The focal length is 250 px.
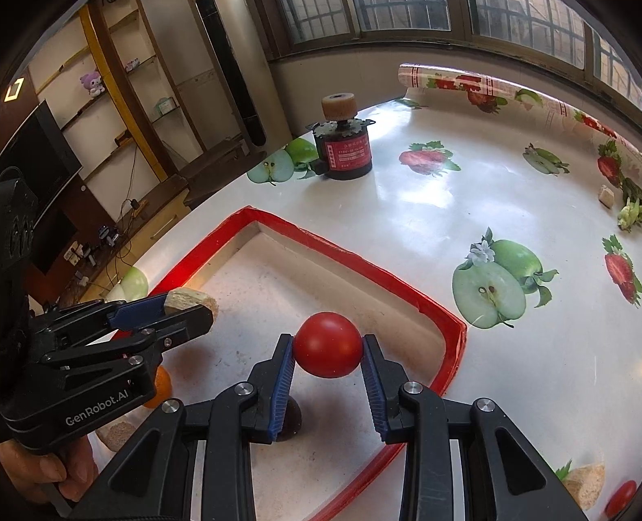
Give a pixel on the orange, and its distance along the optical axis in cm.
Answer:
(161,384), 13.4 cm

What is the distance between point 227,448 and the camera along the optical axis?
0.149 ft

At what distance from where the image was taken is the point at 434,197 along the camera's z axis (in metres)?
0.214

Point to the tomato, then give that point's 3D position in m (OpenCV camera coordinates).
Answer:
(328, 344), at (0.003, 0.036, 0.103)

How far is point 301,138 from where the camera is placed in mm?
296

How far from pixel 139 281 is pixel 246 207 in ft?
0.490

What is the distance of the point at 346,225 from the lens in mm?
216

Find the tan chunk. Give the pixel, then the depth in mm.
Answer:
(189, 300), 149 mm

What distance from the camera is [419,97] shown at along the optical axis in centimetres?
37.0

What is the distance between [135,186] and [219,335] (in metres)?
1.976

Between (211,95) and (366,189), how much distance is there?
6.487 feet

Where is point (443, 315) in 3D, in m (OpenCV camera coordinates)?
(0.064, 0.028, 0.116)

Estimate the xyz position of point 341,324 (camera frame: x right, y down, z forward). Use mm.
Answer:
(9, 29, 110)

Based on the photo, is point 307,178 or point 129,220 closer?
point 307,178

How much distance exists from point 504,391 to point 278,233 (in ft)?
0.664

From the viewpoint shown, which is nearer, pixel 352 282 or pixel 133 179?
pixel 352 282

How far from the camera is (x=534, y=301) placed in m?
0.129

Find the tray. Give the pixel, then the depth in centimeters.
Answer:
(352, 261), 15.6 centimeters

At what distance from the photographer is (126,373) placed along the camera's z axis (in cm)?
6.7

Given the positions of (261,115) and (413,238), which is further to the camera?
(261,115)

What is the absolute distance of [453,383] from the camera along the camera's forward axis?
11.6 cm

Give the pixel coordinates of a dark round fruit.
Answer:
(290,420)
